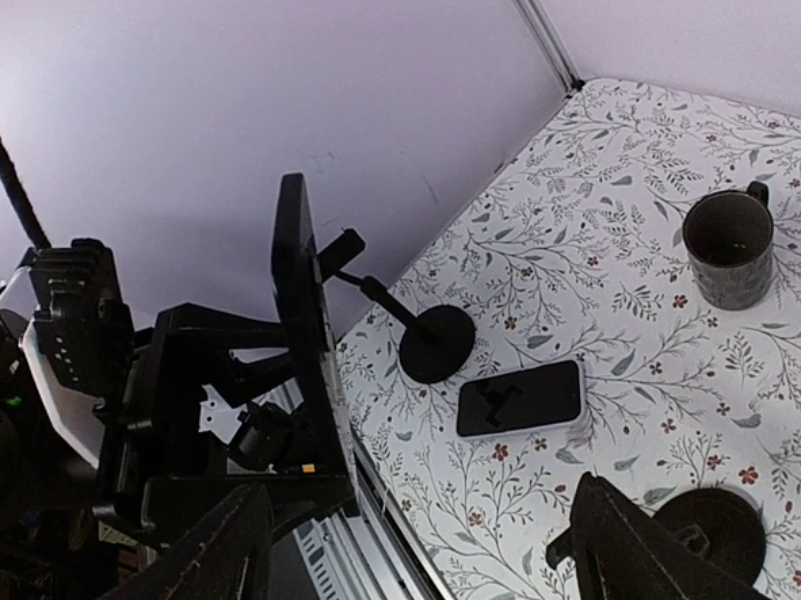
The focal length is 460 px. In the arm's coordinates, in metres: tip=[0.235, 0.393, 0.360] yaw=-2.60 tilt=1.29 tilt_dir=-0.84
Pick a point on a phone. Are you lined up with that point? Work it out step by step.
Phone: pixel (522, 400)
Spot straight below the gripper: (656, 573)
Offset right in the image ~ -0.093 m
Offset up in the image ~ 0.210 m
Image right, in the arm's axes = (cos(yaw), sin(yaw)) = (cos(-2.60), sin(-2.60)) = (-0.857, -0.516)
Image up, in the arm's axes = (-sin(yaw), cos(yaw)) = (0.516, -0.857)
Move = offset right * image right + offset up * image up = -0.093 * (-0.857, -0.516) + 0.210 * (0.516, -0.857) = (0.188, -0.132) m
Target = tip + move = (0.235, 0.393) + (0.188, -0.132) = (0.423, 0.261) m
Length of the move = sqrt(0.188**2 + (-0.132)**2) = 0.230 m
Lined up (within 0.02 m)? 0.230 >= 0.02, so no
